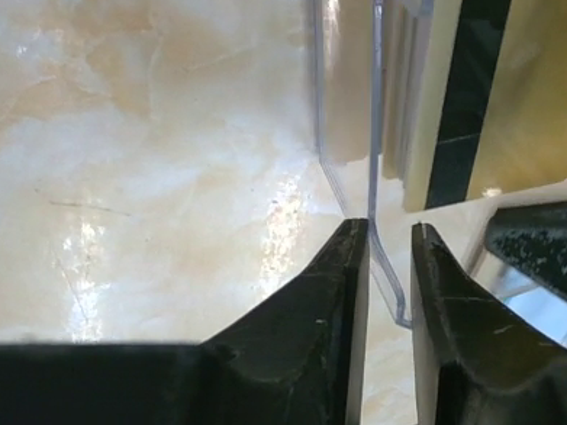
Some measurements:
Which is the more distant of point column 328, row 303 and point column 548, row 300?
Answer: Point column 548, row 300
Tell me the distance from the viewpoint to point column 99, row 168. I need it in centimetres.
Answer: ~17.0 centimetres
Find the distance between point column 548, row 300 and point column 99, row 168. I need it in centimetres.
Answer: ~20.2 centimetres
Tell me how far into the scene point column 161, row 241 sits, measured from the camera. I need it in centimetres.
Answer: ~19.3 centimetres
